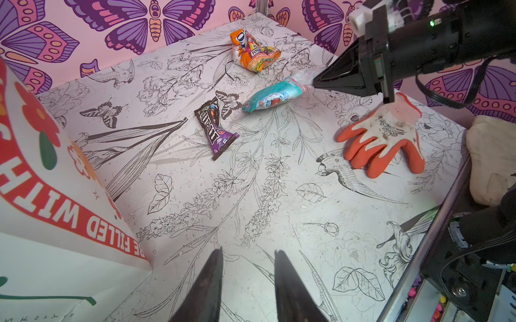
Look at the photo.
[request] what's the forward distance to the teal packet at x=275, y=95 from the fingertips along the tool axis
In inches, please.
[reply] That'd be 11 in.
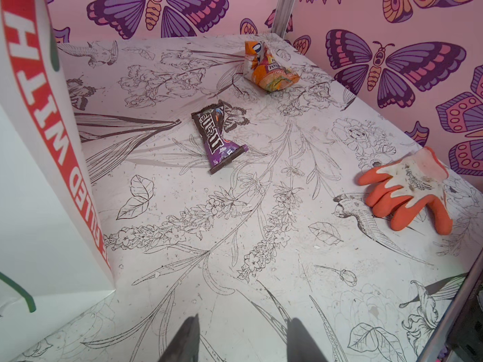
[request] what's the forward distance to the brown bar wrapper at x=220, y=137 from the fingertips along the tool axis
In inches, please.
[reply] That'd be 11 in.
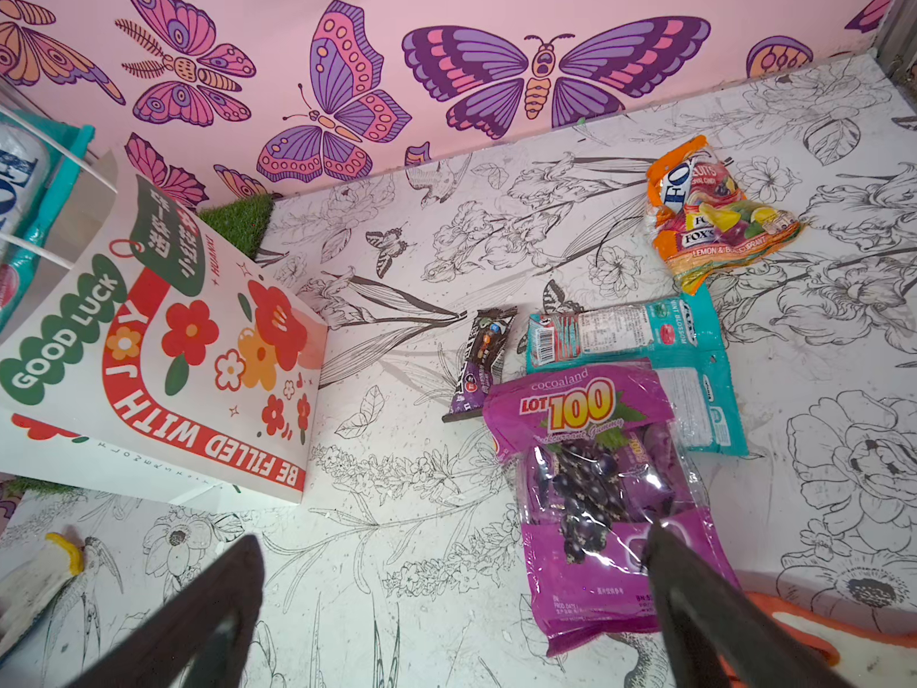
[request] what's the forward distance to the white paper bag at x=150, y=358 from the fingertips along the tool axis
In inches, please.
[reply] That'd be 7 in.
